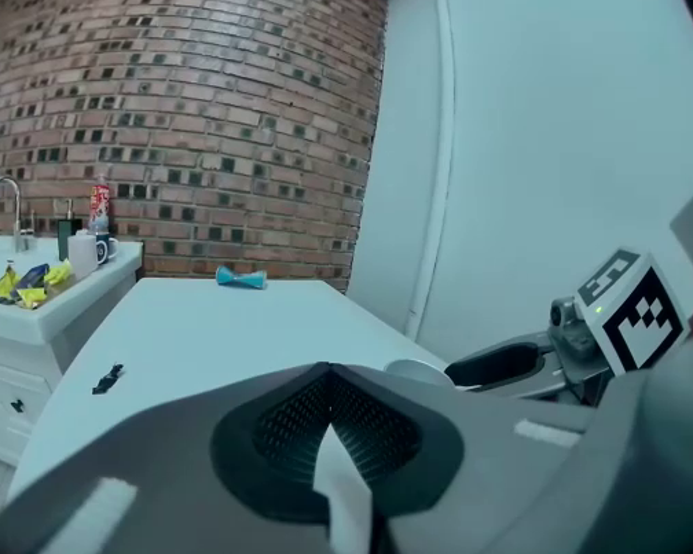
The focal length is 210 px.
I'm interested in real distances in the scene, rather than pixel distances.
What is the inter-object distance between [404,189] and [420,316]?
1.420 feet

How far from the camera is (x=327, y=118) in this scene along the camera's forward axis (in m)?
0.686

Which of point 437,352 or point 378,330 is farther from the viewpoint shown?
point 437,352

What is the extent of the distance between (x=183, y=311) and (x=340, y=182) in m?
0.716

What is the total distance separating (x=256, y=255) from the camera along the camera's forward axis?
0.714m

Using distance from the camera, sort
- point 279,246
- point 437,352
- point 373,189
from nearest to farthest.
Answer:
point 437,352, point 279,246, point 373,189

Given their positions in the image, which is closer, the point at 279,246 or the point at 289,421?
the point at 289,421

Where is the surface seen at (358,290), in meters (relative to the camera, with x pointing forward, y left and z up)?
(0.908, -0.051, -0.061)

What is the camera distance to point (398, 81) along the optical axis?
0.657 metres

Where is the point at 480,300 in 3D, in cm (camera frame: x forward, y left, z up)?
(48.8, -34.3, -6.3)

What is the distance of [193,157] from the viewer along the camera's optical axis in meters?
0.501

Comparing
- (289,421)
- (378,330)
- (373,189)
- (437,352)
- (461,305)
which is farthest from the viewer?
(373,189)

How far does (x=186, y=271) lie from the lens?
59.9 centimetres

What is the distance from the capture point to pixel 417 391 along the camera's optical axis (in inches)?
3.07

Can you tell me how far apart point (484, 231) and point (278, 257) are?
0.679 metres

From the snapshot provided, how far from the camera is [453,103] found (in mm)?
481

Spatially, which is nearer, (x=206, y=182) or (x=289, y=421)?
(x=289, y=421)

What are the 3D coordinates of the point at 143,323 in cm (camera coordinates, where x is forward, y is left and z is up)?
(27.2, 35.9, -9.2)

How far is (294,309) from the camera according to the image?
19.21 inches

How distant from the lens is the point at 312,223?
0.793m

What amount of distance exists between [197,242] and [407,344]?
0.701 metres

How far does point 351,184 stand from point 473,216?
51.4 centimetres

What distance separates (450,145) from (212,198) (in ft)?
2.520
